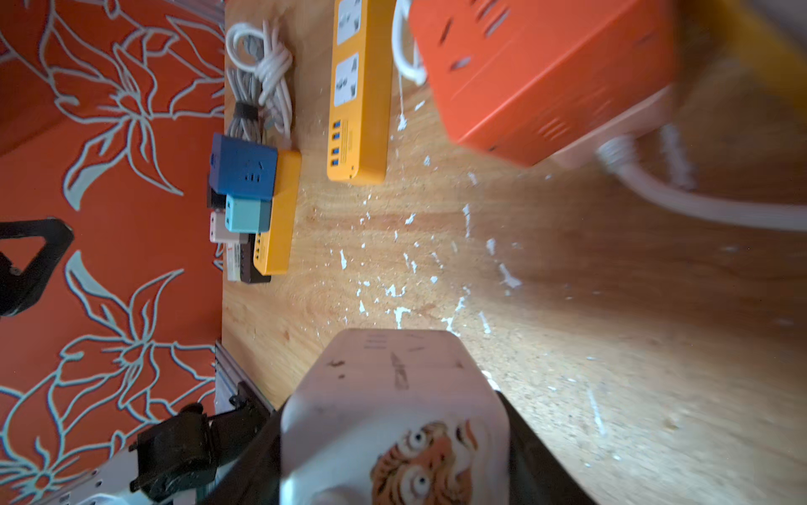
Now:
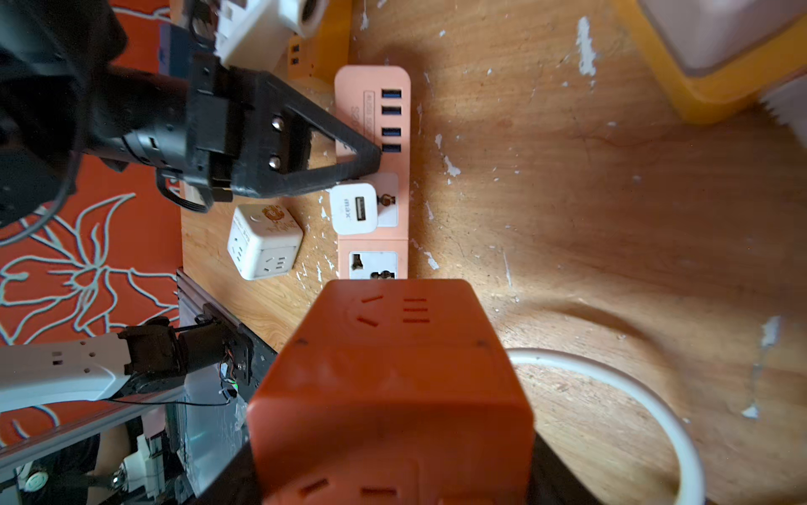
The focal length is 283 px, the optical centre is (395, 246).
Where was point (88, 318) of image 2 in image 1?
[131, 395]
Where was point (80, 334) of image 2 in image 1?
[122, 412]
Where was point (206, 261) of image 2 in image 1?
[243, 337]
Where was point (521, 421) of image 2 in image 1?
on the gripper
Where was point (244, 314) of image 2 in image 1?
[276, 401]
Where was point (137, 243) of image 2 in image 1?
[182, 317]
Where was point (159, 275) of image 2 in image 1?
[200, 347]
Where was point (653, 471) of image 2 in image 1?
out of view
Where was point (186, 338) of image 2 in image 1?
[219, 427]
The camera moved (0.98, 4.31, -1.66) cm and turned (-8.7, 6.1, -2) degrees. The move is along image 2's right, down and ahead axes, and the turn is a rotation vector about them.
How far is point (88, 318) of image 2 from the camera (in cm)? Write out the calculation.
Same point in image 1: (131, 395)
Lens distortion: small, but non-square pixels can throw off triangulation
Depth ≈ 58.8 cm
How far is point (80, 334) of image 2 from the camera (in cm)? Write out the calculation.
Same point in image 1: (122, 412)
Lens distortion: small, but non-square pixels can throw off triangulation
Depth ≈ 58.4 cm
